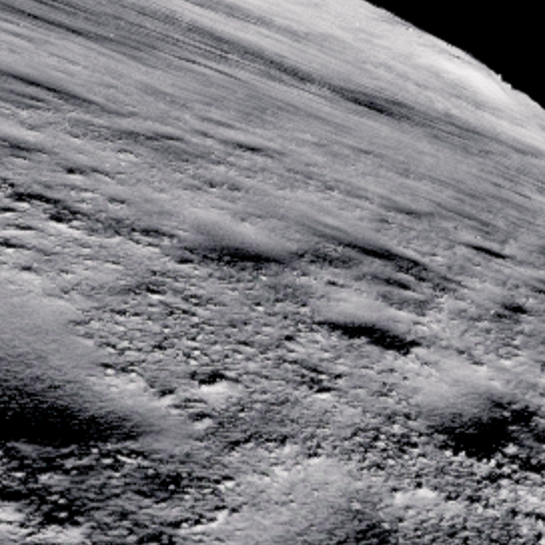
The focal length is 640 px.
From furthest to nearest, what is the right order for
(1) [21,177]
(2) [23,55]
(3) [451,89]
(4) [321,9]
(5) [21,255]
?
(4) [321,9] > (3) [451,89] > (2) [23,55] > (1) [21,177] > (5) [21,255]

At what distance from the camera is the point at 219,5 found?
50.9m

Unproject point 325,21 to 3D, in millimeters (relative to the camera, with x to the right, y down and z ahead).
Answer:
(6269, -27366, 70105)

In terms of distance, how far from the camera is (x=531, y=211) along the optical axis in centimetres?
1283

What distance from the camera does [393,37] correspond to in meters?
76.6

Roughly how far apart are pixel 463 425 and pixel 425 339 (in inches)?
40.7

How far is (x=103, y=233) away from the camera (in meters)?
4.23

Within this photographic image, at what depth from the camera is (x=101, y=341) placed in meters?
3.06

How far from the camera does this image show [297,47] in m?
43.3

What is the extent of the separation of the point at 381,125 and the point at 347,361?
51.4ft

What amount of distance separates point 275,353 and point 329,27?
70033 mm

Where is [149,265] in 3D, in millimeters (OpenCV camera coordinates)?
(-696, -40, 4005)

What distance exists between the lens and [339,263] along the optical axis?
525 cm

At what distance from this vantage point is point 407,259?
6070mm

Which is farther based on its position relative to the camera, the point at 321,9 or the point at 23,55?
the point at 321,9

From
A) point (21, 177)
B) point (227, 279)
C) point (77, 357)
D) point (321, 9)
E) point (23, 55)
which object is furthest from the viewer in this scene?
point (321, 9)

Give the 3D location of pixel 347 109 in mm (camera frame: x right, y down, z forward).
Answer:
(2355, -4852, 18999)

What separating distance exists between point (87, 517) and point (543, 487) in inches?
85.0

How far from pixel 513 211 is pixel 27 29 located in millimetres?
8853

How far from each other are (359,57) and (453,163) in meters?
45.0

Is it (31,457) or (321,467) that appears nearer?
(31,457)

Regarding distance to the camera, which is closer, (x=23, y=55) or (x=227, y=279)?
(x=227, y=279)

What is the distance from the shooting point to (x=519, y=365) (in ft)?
14.6
